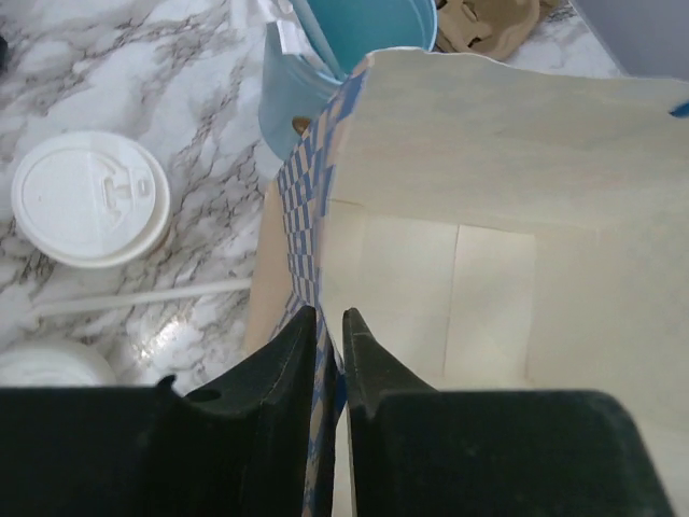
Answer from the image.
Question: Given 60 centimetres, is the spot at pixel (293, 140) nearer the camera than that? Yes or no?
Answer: yes

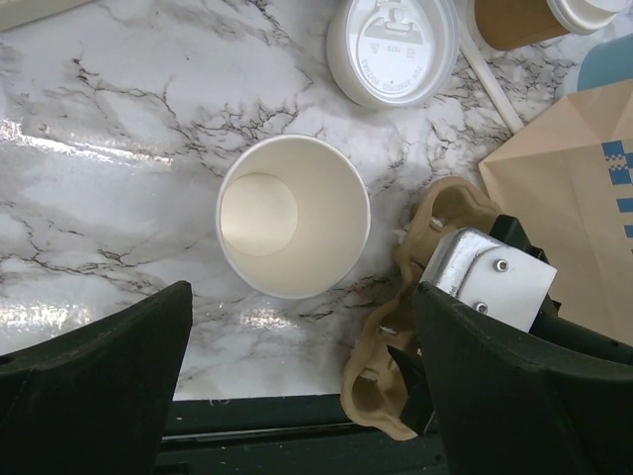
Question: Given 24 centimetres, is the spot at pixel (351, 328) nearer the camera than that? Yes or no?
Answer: no

